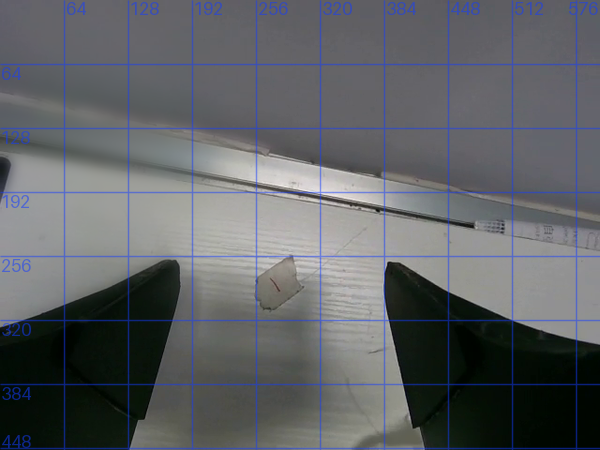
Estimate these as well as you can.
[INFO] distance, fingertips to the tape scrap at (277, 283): 0.06 metres
